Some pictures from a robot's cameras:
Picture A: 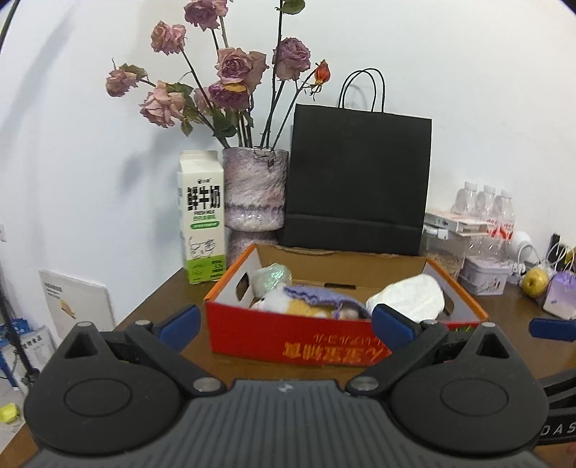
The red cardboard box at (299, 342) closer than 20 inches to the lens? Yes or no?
yes
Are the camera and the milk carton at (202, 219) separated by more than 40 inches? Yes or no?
no
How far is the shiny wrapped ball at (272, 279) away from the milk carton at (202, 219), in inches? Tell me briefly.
I'd say 6.4 inches.
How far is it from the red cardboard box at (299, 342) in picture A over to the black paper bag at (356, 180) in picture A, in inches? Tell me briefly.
Roughly 11.9 inches in a straight line.
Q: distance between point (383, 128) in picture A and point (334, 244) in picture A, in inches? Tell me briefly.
Somewhere around 8.9 inches.
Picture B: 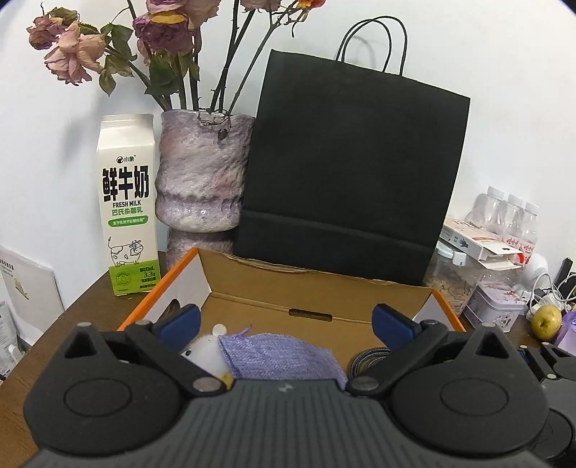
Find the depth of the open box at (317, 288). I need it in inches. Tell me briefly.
Depth: 13.3 inches.
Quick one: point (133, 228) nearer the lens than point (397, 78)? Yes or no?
no
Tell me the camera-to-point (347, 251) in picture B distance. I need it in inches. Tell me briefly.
13.0 inches.
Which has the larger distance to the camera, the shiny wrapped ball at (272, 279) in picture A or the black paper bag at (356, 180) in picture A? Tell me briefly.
The farther one is the black paper bag.
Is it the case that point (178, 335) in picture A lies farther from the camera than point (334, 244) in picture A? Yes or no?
no
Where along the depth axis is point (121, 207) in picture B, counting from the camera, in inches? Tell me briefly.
It's about 10.8 inches away.
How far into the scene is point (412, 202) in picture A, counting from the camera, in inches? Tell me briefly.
Depth: 17.4 inches.
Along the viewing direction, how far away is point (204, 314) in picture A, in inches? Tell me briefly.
14.6 inches or so.
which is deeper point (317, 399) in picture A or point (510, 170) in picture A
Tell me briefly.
Point (510, 170) in picture A is further away.
